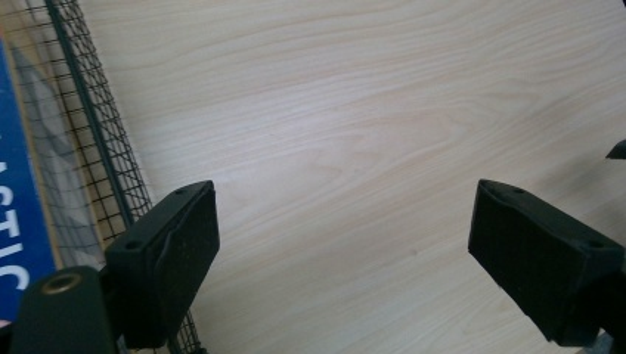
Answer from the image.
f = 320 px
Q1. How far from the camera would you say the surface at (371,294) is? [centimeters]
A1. 25.7 centimeters

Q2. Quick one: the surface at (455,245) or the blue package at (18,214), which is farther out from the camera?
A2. the surface at (455,245)

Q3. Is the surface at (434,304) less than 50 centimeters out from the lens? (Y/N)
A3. Y

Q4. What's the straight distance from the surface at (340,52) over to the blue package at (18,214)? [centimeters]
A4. 24.3 centimeters

